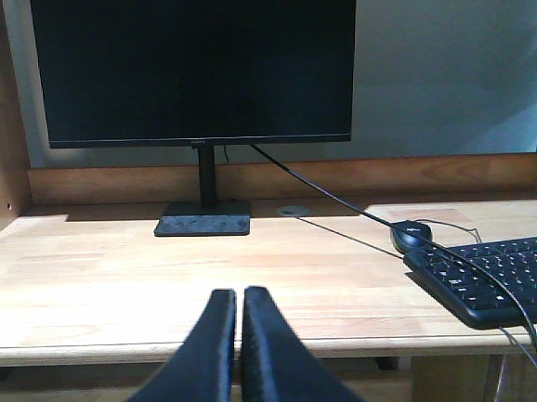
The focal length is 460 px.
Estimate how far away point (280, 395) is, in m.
0.071
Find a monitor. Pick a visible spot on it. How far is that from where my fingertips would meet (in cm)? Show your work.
Where the fingertips would meet: at (241, 321), depth ≈ 12.0 cm
Monitor: at (194, 68), depth ≈ 79.8 cm
Ahead = object depth - fingertip depth = 79.8 - 12.0 = 67.8 cm
Right of the fingertips ≈ -8.0 cm
Down from the fingertips ≈ -27.0 cm
Total distance = √(ahead² + right² + down²) = √(67.8² + (-8.0)² + (-27.0)²) = 73.4 cm
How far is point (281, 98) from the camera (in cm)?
81.7
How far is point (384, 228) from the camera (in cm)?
83.5
